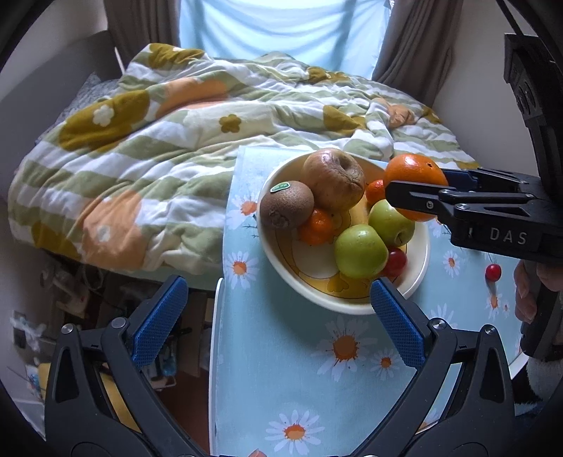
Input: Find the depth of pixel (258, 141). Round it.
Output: 59 centimetres
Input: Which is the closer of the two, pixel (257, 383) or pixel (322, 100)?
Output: Pixel (257, 383)
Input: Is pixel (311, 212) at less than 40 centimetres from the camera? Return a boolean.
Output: True
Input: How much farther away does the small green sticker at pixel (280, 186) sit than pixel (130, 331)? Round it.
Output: 13 centimetres
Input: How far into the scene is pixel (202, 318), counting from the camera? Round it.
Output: 62 centimetres
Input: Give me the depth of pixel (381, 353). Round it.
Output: 17 centimetres
